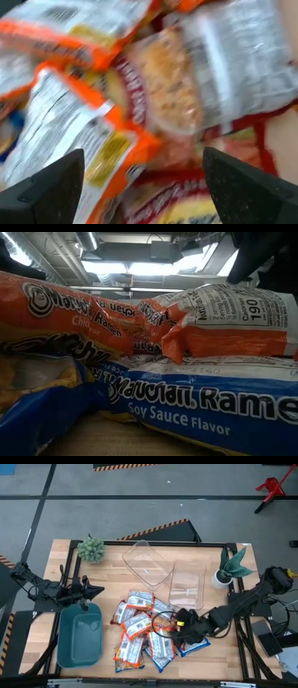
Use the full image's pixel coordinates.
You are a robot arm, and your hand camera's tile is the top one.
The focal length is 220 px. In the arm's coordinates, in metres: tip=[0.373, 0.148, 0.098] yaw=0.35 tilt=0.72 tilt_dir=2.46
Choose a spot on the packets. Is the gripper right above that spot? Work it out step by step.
Packets: pixel (130, 101)
Going straight down, the gripper lands at: (170, 164)
Gap right in the picture ≈ -0.025 m
Gap up in the picture ≈ 0.048 m
Picture right, in the arm's axes = (cos(yaw), sin(yaw)) = (cos(0.35), sin(0.35)) = (0.939, 0.343)
Picture up, in the arm's axes = (-sin(yaw), cos(yaw)) = (-0.343, 0.939)
Move = gap right * picture right + gap up * picture up = -0.025 * (0.939, 0.343) + 0.048 * (-0.343, 0.939) = (-0.040, 0.036) m
Target = tip + move = (0.373, 0.148) + (-0.040, 0.036) = (0.333, 0.184) m
Length of the move = sqrt((-0.040)^2 + 0.036^2) = 0.054 m
Lined up (within 0.02 m)? 0.054 >= 0.02, so no
